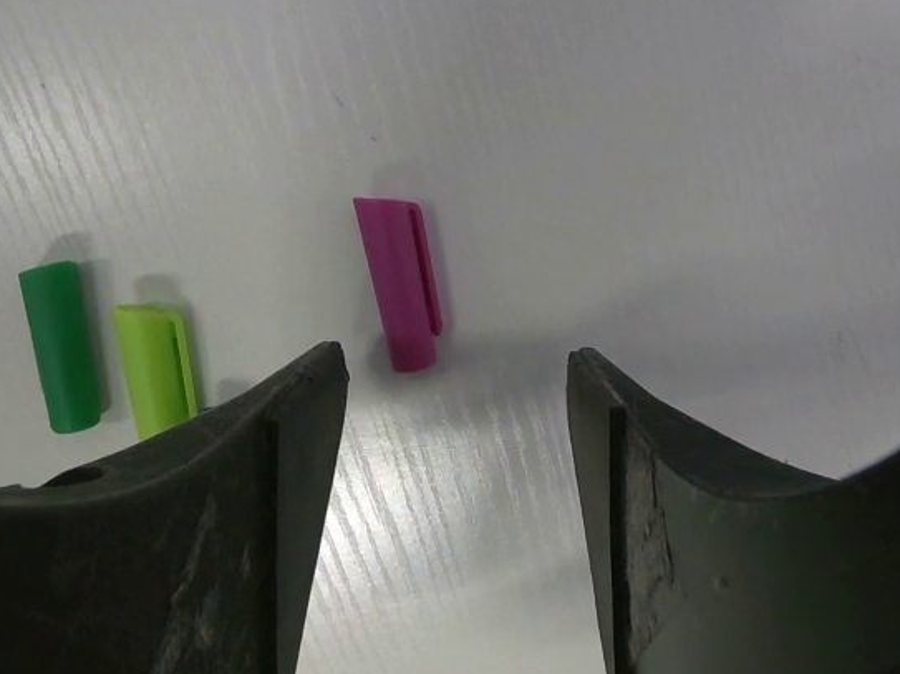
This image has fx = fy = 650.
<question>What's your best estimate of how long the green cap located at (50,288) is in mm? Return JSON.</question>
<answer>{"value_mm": 41}</answer>
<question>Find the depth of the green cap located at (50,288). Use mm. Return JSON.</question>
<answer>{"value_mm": 150}</answer>
